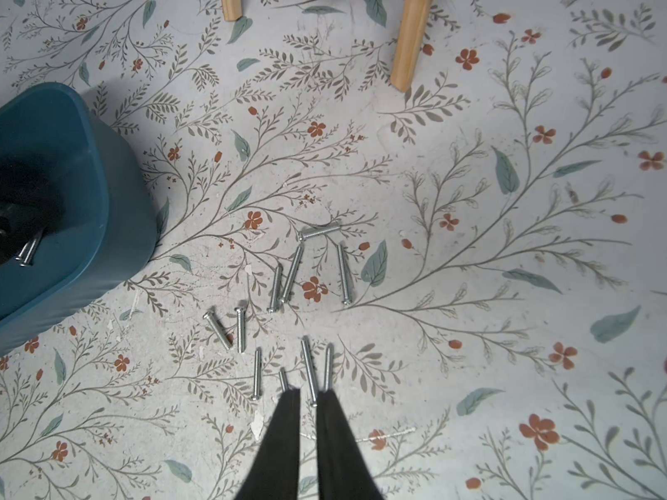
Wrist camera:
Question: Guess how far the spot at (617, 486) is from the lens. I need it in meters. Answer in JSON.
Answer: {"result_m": 0.181}

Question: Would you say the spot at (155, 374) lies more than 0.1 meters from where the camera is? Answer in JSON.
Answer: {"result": true}

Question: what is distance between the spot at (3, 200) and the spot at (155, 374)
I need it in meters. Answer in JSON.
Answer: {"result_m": 0.176}

